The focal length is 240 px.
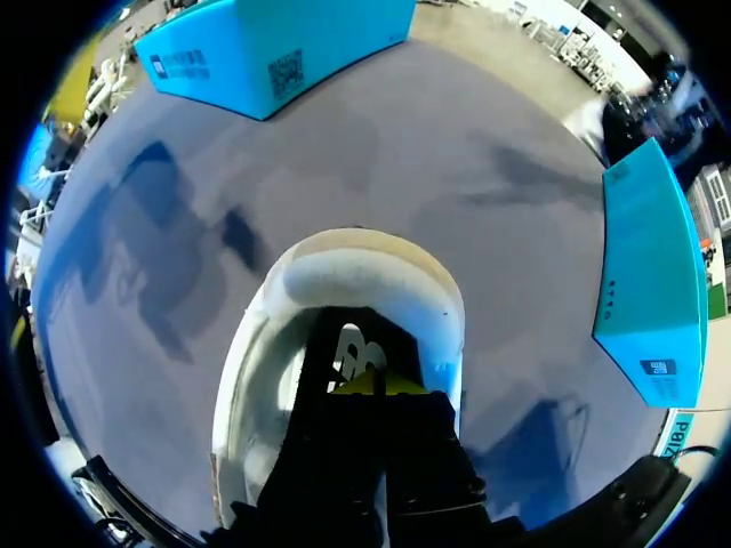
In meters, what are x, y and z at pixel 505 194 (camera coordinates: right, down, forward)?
(0.117, -0.082, 0.196)

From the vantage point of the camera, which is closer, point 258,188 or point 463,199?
point 258,188

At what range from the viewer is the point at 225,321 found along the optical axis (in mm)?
143

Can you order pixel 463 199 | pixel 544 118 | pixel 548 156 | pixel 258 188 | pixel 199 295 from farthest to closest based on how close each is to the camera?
pixel 544 118 → pixel 548 156 → pixel 463 199 → pixel 258 188 → pixel 199 295

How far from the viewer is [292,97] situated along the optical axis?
0.184m

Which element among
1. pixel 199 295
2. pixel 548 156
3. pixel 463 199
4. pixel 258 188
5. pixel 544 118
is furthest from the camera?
pixel 544 118

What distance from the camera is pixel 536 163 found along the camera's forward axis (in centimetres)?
21.6

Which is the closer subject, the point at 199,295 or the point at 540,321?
the point at 199,295

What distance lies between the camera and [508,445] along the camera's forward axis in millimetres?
151

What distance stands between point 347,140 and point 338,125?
0.080 feet

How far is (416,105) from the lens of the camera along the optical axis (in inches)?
8.12

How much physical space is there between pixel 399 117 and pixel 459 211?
0.383 ft

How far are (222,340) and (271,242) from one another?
0.080 metres

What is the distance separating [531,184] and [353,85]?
0.225 metres

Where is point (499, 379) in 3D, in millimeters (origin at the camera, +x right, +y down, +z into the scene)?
(93, 78, 161)

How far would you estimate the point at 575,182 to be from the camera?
225 millimetres

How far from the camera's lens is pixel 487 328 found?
0.168m

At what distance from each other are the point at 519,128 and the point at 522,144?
0.110ft

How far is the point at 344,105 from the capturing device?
0.194 metres

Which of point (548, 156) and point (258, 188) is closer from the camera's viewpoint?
point (258, 188)

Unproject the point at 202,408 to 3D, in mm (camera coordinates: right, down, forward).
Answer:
(-137, 97, 126)

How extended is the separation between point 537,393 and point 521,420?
28 mm

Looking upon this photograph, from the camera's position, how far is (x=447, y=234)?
178 mm
